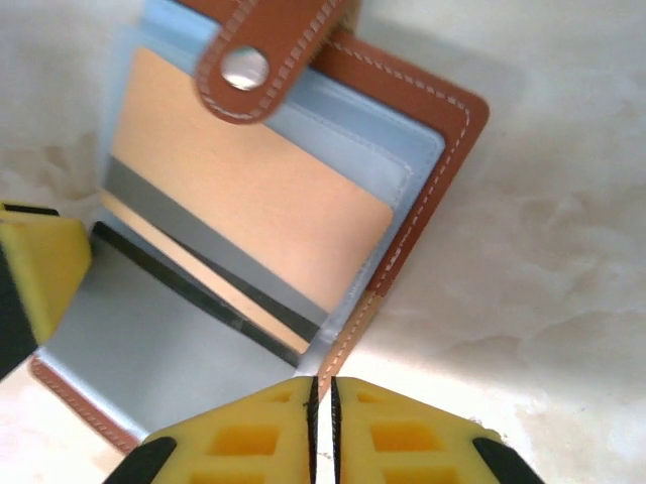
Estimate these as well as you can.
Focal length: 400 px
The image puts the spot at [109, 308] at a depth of 0.136 m.
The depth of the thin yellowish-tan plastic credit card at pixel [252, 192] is 0.110 m.
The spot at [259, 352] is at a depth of 0.124 m.
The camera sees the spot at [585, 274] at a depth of 0.108 m.
